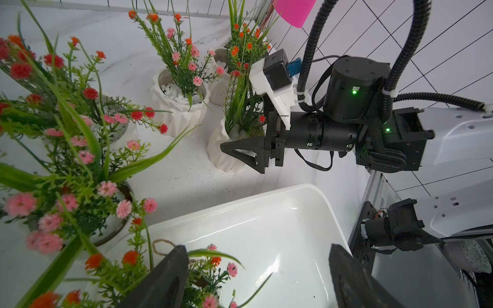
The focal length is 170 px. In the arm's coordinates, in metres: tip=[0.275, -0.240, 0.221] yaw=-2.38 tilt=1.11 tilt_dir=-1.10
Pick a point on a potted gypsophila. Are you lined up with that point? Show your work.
Potted gypsophila: pixel (115, 277)
Where the gripper would land if lowered straight down: (213, 258)
Error right in the image ≈ -0.065 m
Error up in the image ≈ -0.011 m
Image right, in the arm's axes = (cos(yaw), sin(yaw)) = (cos(-2.38), sin(-2.38)) = (-0.724, -0.690)
Image up, in the arm's axes = (-sin(yaw), cos(yaw)) = (0.690, -0.724)
Move = error right × image right + error up × image up = -0.065 × (-0.724, -0.690) + (-0.011) × (0.690, -0.724) = (0.039, 0.053) m
New position = tip + move = (0.275, -0.240) + (0.039, 0.053) = (0.314, -0.187) m
Distance to move = √(0.039² + 0.053²) = 0.066 m
Lined up (within 0.02 m)? 0.066 ≥ 0.02, so no
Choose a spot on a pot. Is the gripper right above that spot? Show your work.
Pot: pixel (183, 117)
Where the gripper would land if lowered straight down: (213, 258)
Error right in the image ≈ -0.050 m
Error up in the image ≈ 0.184 m
Image right, in the arm's axes = (cos(yaw), sin(yaw)) = (cos(-2.38), sin(-2.38)) = (-0.724, -0.690)
Image up, in the arm's axes = (-sin(yaw), cos(yaw)) = (0.690, -0.724)
Move = error right × image right + error up × image up = -0.050 × (-0.724, -0.690) + 0.184 × (0.690, -0.724) = (0.163, -0.099) m
New position = tip + move = (0.275, -0.240) + (0.163, -0.099) = (0.438, -0.339) m
Distance to move = √(0.163² + (-0.099)²) = 0.191 m
Lined up (within 0.02 m)? 0.191 ≥ 0.02, so no
